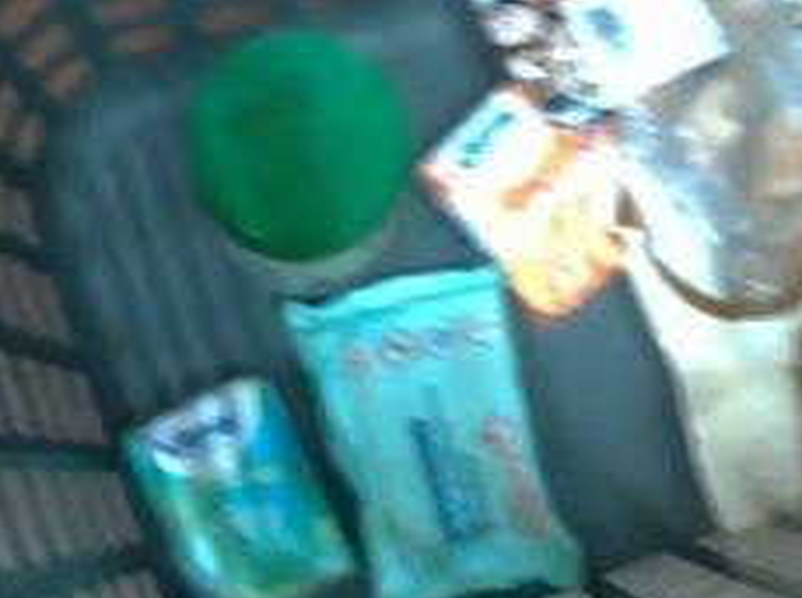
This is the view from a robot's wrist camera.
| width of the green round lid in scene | 66 mm |
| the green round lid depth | 339 mm |
